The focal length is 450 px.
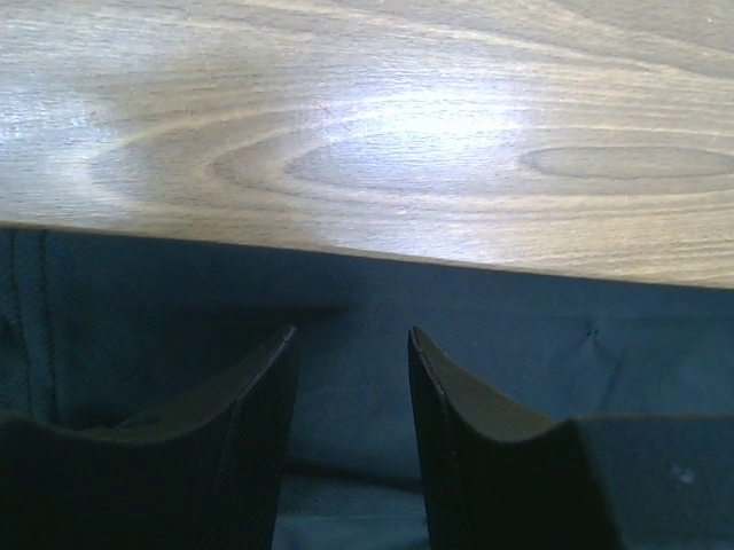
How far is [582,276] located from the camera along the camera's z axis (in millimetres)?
213

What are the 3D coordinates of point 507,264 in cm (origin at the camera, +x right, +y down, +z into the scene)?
(6.0, -0.7, 19.5)

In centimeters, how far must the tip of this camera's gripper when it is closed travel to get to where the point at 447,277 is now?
5.5

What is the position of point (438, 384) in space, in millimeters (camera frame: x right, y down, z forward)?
(14, 22, 95)

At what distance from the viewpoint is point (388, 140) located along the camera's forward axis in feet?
0.523

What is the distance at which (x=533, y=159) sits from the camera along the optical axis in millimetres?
185

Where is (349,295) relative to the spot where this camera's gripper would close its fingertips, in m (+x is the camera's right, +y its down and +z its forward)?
(-0.001, -0.014, 0.006)

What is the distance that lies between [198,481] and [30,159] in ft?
0.370

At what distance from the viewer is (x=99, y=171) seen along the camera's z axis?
130 millimetres

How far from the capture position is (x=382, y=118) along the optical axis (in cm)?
15.6

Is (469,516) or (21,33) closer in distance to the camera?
(469,516)

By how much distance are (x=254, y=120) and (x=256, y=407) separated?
9.3cm

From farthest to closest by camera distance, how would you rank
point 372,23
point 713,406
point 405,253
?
1. point 713,406
2. point 405,253
3. point 372,23

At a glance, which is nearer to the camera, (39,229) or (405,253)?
(39,229)

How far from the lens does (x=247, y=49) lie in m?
0.135

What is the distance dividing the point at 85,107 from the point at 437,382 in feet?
0.397

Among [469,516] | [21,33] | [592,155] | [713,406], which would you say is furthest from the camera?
[713,406]

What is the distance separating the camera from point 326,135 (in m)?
0.151

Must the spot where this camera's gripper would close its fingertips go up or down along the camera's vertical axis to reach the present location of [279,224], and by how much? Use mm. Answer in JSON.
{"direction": "up", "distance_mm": 38}

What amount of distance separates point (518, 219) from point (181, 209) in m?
0.132

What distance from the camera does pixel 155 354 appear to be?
133 millimetres

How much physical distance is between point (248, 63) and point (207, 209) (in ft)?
0.153

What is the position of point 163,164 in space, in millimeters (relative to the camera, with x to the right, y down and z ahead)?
(-63, -35, 136)

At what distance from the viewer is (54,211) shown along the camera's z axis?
12.9cm

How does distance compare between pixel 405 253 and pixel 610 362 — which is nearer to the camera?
pixel 405 253

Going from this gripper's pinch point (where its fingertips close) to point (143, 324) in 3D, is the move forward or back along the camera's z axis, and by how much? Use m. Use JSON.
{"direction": "back", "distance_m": 0.020}

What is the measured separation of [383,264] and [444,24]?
8.7cm
